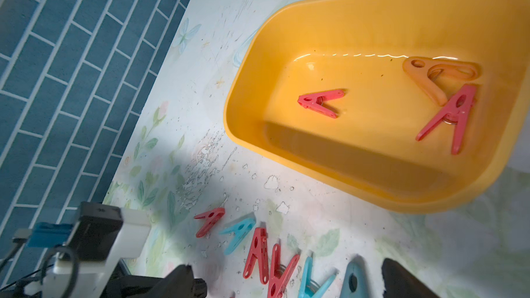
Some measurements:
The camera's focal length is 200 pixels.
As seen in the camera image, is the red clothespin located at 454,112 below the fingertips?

no

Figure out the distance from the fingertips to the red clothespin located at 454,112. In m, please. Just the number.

0.184

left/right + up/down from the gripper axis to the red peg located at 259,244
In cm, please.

2.7 left, then 9.9 down

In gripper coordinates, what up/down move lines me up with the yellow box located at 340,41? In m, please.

0.100 up

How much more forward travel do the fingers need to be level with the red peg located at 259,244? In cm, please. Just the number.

10.1

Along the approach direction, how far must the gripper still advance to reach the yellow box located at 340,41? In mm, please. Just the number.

208

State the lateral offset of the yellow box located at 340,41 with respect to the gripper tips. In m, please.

0.069 right

